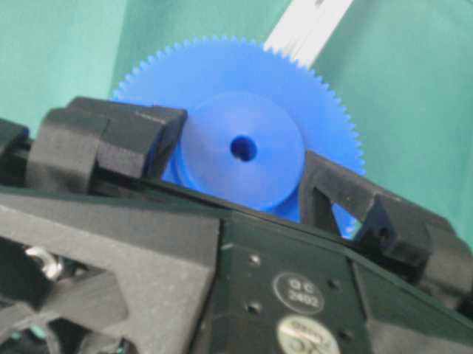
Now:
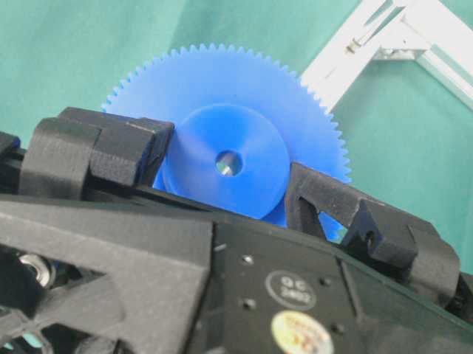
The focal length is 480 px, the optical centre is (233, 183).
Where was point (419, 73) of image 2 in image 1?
out of view
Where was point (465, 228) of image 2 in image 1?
[457, 155]
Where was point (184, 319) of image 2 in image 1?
moved
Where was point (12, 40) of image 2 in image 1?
out of view
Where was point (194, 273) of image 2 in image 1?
moved
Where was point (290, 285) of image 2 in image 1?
moved
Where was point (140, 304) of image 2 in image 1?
moved
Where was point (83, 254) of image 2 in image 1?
moved
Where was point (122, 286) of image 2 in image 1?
moved
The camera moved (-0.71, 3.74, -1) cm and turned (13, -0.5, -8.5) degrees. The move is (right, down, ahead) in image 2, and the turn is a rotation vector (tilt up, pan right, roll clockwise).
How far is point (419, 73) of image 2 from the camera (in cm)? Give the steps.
Same point in image 1: out of view, so can't triangulate
Depth by eye ~ 28.2 cm
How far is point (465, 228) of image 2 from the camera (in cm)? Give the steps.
Same point in image 1: (457, 155)
Lens distortion: small
Without the rotation = (457, 155) rotated by (-13, 0.5, 8.5) degrees = (460, 299)
Shift in y = 299 - 228 = 71 px
Pixels from centre = 299 - 183 = 116 px
Depth = (focal length * move down - pixels from centre * move ahead) / shift = (480 * 3.74 - 116 * (-1)) / 71 = (1795.2 - (-116)) / 71 = 1911.2 / 71 = 26.9 cm
